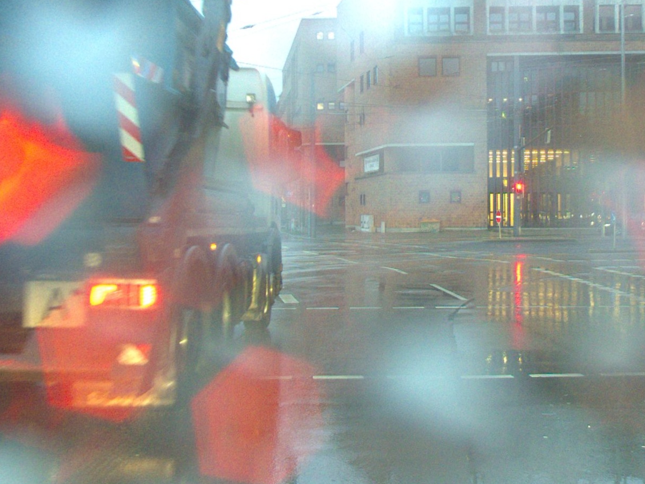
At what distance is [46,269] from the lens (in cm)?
543

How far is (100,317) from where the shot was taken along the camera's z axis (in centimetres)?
532

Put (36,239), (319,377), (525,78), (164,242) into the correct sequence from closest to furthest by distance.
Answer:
(36,239) → (164,242) → (319,377) → (525,78)

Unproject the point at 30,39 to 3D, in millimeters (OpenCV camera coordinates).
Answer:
(-1977, -1313, 6000)

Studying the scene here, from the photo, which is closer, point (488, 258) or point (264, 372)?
point (264, 372)

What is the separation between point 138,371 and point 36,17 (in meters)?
2.37

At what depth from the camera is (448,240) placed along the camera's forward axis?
66070mm

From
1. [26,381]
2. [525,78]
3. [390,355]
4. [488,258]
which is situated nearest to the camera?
[26,381]

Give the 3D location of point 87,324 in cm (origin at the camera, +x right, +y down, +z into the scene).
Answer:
(-143, 47, 543)

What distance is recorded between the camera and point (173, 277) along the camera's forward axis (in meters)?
5.99

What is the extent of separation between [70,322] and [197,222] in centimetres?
118

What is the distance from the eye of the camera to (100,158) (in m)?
6.22

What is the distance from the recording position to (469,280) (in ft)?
216

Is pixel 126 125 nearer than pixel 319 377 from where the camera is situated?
Yes

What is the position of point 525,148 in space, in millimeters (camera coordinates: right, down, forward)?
(13689, -6007, 57129)

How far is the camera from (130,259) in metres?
5.56

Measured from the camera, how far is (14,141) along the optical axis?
20.5 ft

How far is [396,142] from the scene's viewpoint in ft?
218

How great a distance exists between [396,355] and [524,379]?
5.56ft

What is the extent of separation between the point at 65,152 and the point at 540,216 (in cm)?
6033

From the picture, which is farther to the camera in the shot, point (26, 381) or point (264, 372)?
point (264, 372)

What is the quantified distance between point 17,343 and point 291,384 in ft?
9.45

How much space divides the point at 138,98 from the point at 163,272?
53.0 inches
